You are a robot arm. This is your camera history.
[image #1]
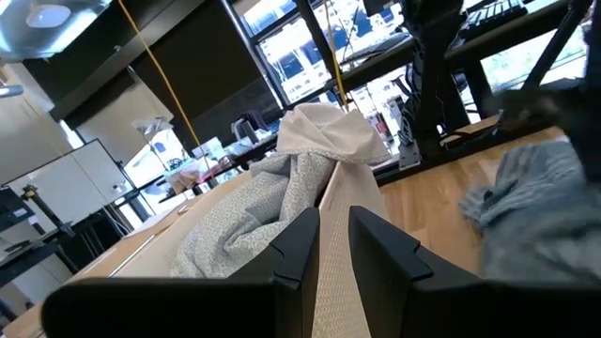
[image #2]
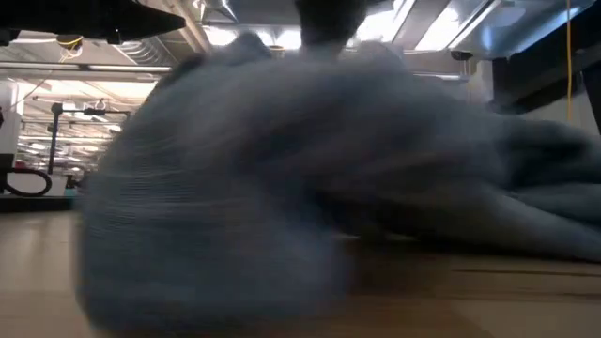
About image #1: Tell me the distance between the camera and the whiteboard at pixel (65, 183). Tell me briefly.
Roughly 334 centimetres.
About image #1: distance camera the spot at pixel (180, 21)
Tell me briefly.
Maybe 317 centimetres.
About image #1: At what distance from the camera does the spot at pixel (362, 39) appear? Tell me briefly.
Around 305 centimetres.
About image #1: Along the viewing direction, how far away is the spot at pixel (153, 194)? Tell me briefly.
The depth is 366 centimetres.
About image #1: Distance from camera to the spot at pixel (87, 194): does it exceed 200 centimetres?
Yes.
